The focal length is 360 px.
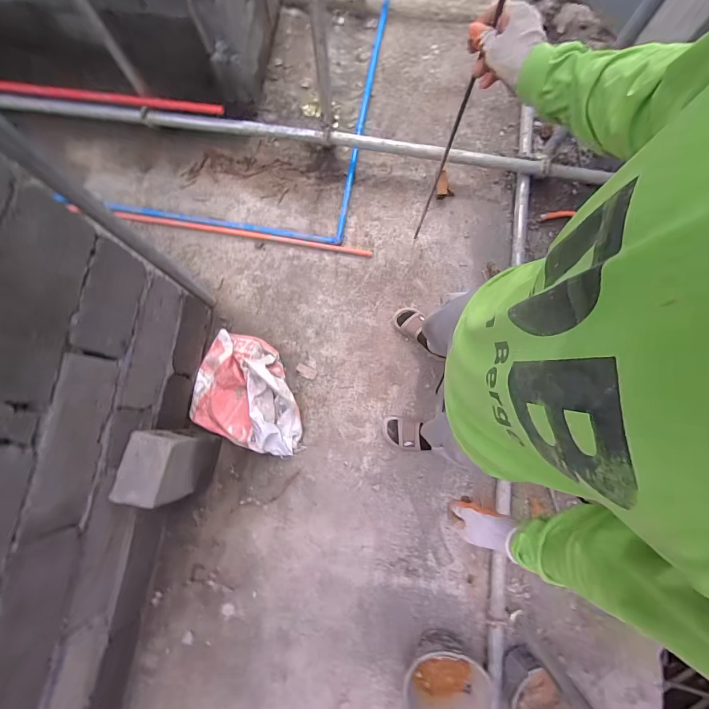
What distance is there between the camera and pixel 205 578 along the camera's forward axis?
49.22 inches

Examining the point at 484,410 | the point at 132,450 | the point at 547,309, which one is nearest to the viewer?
the point at 547,309

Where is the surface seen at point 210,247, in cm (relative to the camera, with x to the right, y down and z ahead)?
(-59.1, -44.1, 147.0)

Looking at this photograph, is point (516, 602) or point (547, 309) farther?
point (516, 602)

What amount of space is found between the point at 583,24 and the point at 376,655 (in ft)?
8.75

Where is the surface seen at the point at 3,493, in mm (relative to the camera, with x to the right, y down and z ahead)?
(-657, 260, 670)

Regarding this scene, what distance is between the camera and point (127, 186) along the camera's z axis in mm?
1519

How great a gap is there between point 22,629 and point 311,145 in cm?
173.8

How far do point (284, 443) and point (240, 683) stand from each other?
2.556ft

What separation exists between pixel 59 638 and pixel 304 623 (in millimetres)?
704

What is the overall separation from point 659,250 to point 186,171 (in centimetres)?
174.3

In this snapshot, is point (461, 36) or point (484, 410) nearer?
point (484, 410)

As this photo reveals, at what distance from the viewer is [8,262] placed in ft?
2.03

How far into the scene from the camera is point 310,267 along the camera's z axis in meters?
1.46

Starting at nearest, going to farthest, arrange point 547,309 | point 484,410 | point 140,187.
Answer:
point 547,309 < point 484,410 < point 140,187

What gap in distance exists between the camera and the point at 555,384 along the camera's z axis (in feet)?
0.91

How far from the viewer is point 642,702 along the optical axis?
1.16 meters

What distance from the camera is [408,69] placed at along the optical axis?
161.7 centimetres

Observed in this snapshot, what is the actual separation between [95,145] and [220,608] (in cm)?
186.6

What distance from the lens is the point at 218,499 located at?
1333 millimetres

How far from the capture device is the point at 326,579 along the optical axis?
49.81 inches

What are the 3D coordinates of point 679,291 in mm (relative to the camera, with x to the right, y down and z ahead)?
(165, -32, 182)
